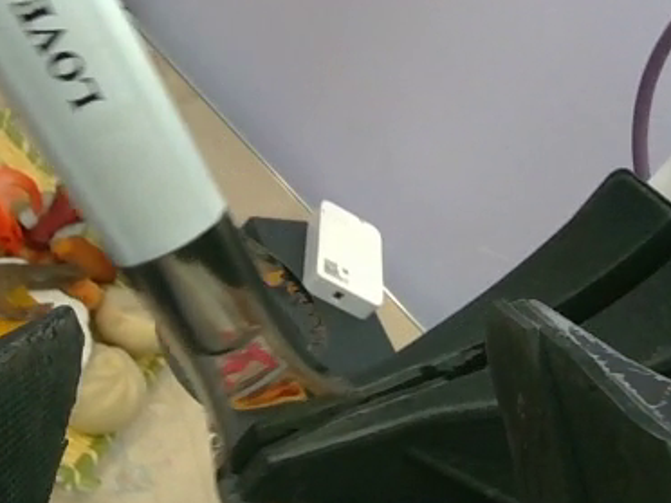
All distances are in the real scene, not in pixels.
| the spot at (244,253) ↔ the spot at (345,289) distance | 51.9 centimetres. |
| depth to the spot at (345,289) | 66.3 centimetres. |
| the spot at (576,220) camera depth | 20.3 centimetres. |
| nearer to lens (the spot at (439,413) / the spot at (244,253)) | The spot at (244,253). |
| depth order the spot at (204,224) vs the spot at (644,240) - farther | The spot at (644,240). |
